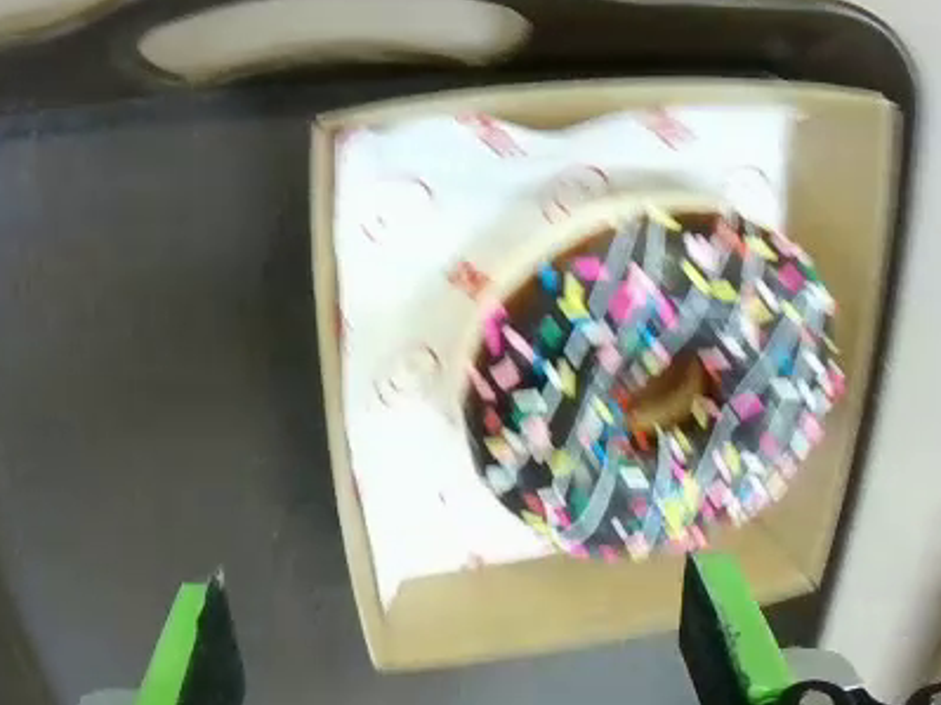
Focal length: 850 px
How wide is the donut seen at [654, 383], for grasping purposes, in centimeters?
9.1cm
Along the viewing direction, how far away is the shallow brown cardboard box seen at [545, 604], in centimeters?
22.9cm
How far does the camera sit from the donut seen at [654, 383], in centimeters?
18.9cm
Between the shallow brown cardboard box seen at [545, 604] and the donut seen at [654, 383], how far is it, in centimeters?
8.0cm
